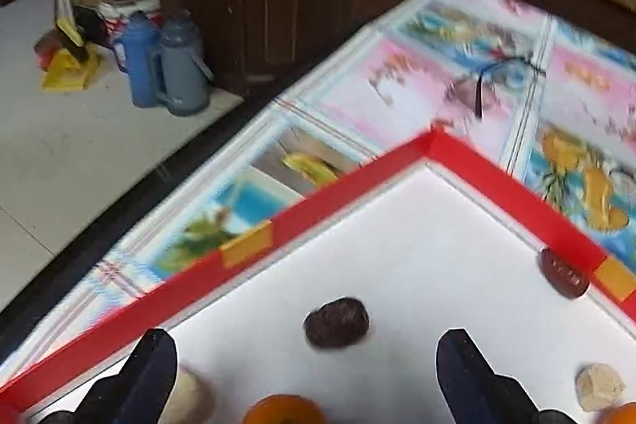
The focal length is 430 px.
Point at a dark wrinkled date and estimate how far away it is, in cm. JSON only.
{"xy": [340, 323], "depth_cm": 17.2}
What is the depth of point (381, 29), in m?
0.346
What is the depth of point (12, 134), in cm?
141.3
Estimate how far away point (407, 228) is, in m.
0.217
